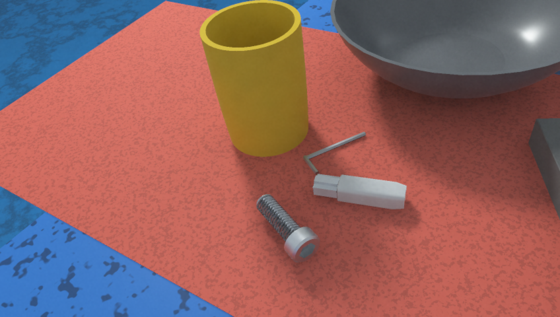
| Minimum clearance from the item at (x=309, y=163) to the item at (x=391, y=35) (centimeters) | 4 cm |
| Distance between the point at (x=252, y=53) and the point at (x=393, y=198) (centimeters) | 11 cm |
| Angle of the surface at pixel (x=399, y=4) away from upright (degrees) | 43 deg |
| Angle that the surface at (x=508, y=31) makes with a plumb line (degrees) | 56 deg |
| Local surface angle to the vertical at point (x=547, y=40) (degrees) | 48 deg |
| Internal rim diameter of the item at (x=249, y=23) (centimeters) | 5 cm |
